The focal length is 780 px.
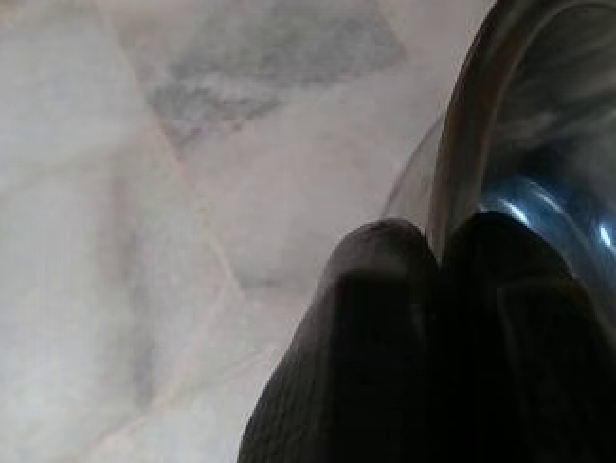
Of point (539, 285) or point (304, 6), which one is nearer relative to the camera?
point (539, 285)

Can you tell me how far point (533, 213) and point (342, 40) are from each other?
1.802ft

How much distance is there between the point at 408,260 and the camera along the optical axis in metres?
0.08

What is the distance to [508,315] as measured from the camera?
6.9 cm

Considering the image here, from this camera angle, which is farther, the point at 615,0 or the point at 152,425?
the point at 152,425

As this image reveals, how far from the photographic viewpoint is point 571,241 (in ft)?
0.62

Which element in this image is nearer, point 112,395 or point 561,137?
point 561,137

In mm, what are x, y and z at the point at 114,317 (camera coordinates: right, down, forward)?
(-172, 78, 713)

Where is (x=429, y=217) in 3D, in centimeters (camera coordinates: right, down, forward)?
(1.5, -0.2, 9.5)

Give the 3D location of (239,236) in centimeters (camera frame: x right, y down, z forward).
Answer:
(-5.9, 0.4, 69.5)

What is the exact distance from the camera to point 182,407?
2.219 ft

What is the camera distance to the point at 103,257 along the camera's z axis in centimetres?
73.0

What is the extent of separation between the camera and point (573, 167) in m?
0.18

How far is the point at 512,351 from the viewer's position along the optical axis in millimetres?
66

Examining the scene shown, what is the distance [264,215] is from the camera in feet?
2.27

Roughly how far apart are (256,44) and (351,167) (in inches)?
6.21

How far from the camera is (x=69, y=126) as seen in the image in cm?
77.4

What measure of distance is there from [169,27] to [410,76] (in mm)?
250

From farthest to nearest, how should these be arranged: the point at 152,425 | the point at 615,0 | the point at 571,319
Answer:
the point at 152,425, the point at 615,0, the point at 571,319

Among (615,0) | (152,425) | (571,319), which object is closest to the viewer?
(571,319)

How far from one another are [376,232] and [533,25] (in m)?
0.05

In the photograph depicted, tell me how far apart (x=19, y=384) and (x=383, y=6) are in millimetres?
479

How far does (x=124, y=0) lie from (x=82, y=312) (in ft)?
1.02
